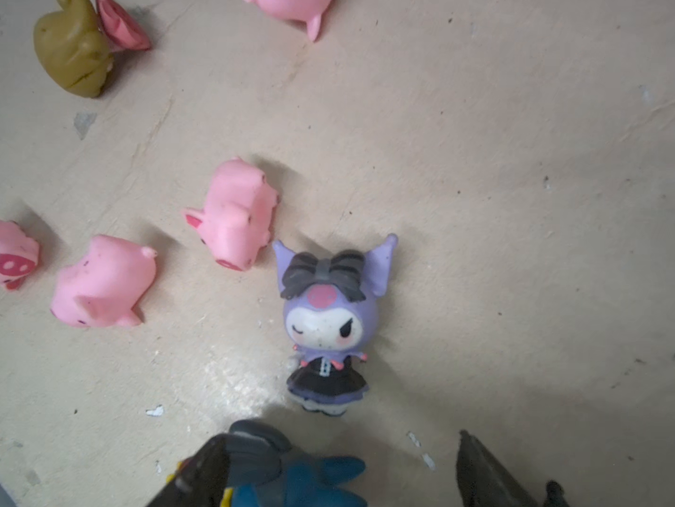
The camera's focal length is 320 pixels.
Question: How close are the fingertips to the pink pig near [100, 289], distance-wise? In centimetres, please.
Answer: 12.6

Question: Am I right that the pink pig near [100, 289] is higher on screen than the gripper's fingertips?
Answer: yes

